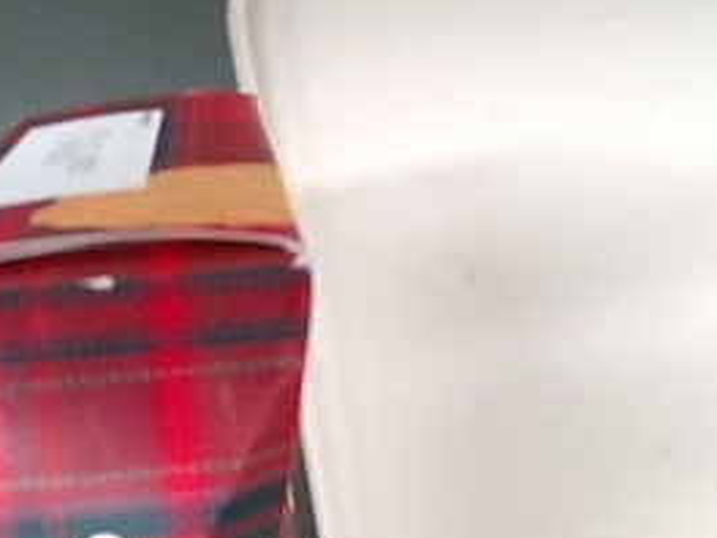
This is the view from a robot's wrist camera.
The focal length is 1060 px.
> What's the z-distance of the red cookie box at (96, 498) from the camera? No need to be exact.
It's 85 mm away.
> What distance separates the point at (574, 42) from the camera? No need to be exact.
373 mm or so.
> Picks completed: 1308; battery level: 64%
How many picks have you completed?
I have completed 1308 picks.
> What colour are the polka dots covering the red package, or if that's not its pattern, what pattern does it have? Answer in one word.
Plaid
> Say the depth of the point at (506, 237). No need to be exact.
Approximately 375 mm.
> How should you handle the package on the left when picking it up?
Grip it gently by its sides so that you don't crush or dent it.
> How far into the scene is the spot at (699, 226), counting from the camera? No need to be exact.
Around 387 mm.
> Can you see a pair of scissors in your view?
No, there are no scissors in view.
